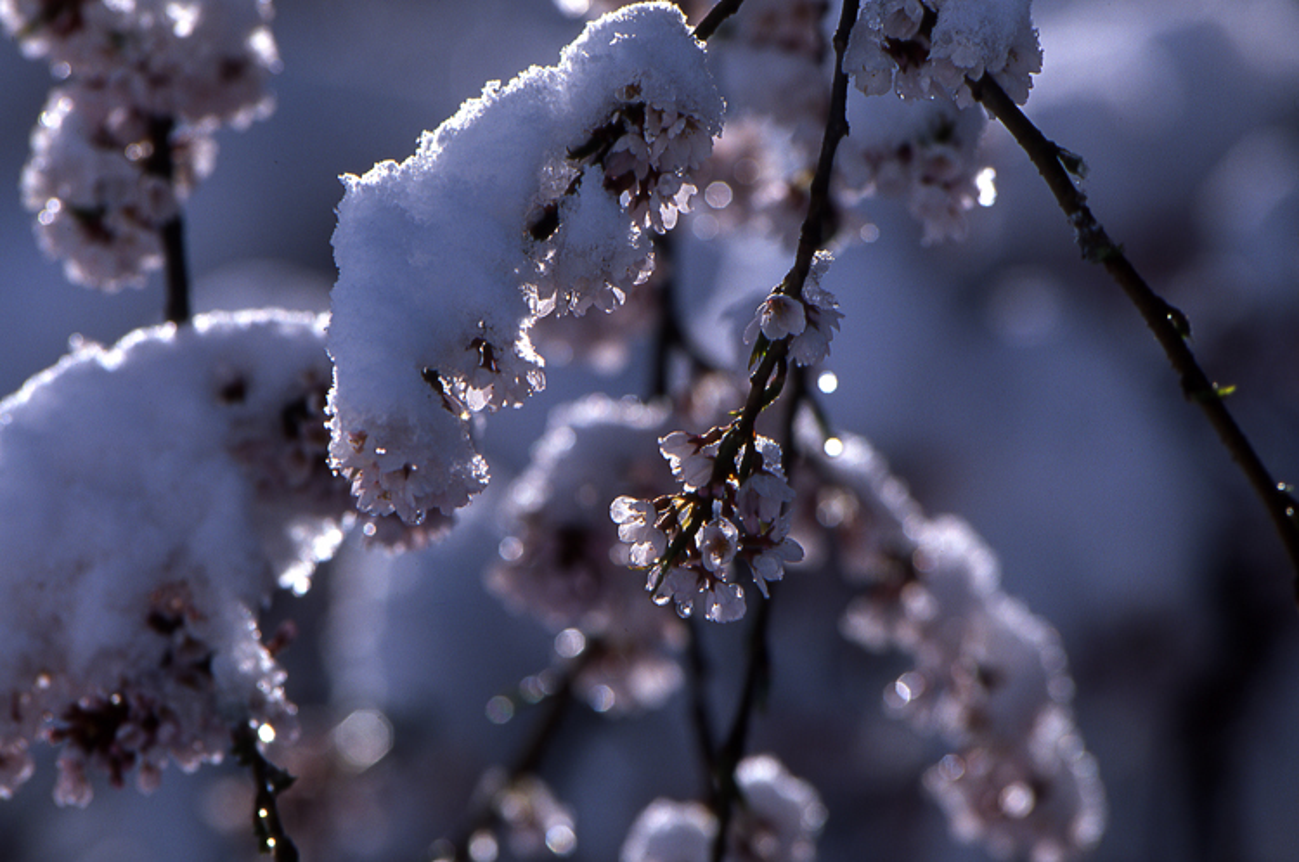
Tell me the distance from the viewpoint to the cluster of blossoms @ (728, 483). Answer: About 43.6 centimeters from the camera.
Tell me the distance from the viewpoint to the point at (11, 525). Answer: About 55.8 centimeters from the camera.
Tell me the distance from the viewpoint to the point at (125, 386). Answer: About 59.9 centimeters from the camera.
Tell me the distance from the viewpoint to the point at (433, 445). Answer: About 44.6 centimeters from the camera.
